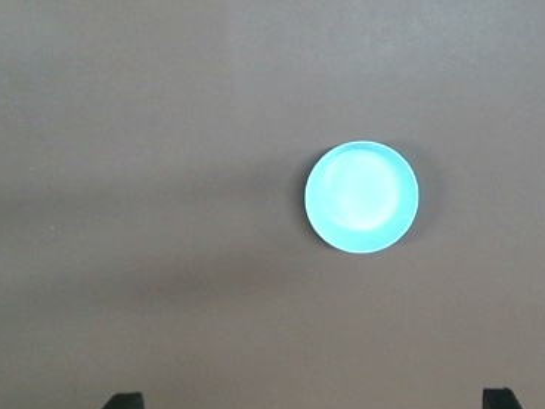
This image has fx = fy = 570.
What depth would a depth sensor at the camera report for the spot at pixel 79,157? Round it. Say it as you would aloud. sixty-five centimetres
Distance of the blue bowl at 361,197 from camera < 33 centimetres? no
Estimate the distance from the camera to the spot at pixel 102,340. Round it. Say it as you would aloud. sixty-nine centimetres
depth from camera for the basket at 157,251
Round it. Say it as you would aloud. not visible
